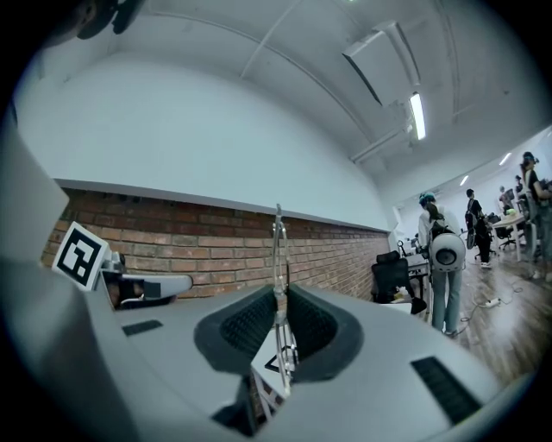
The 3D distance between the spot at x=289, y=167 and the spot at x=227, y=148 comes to 453 mm.
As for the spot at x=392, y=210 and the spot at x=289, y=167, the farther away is the spot at x=392, y=210.
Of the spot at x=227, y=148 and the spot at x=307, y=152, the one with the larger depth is the spot at x=307, y=152.
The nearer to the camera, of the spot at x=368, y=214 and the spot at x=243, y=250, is the spot at x=243, y=250.
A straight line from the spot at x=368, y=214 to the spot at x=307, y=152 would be 1386 mm long.
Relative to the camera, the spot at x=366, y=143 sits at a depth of 2215 mm.
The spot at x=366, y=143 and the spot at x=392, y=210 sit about 1911 mm from each other.
